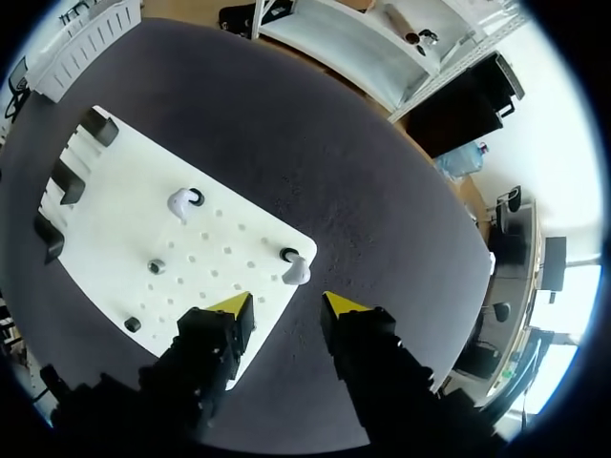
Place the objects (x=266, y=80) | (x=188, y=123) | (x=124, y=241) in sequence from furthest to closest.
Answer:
(x=266, y=80), (x=188, y=123), (x=124, y=241)

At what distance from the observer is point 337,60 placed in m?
0.943

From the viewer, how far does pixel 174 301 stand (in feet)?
0.413

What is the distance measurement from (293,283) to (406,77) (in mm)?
1777

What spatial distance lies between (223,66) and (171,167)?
0.130 metres

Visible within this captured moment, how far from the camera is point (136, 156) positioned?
127 mm

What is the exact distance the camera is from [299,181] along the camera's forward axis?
0.166m

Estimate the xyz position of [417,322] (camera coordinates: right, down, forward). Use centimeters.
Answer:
(14.9, 12.0, 18.6)

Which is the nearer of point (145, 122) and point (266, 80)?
point (145, 122)

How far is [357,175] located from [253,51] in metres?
0.192

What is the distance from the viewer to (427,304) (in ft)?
0.629

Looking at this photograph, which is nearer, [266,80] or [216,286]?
[216,286]

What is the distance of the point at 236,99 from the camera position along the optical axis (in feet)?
0.525

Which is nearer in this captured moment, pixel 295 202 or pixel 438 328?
pixel 295 202

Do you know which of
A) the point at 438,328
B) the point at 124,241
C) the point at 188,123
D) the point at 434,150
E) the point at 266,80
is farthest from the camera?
the point at 434,150

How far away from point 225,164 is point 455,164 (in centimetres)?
163.7

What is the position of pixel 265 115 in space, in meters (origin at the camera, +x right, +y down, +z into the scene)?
(-0.025, -0.098, 0.165)

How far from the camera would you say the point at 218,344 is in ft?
0.199

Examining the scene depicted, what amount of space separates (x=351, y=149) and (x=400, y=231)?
9.7 cm

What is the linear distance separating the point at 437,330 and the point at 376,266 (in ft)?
0.538

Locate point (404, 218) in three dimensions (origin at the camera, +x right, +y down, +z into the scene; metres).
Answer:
(0.117, -0.004, 0.191)

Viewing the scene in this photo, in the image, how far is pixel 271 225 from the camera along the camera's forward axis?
5.92 inches

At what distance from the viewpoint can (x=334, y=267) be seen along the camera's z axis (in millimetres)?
166
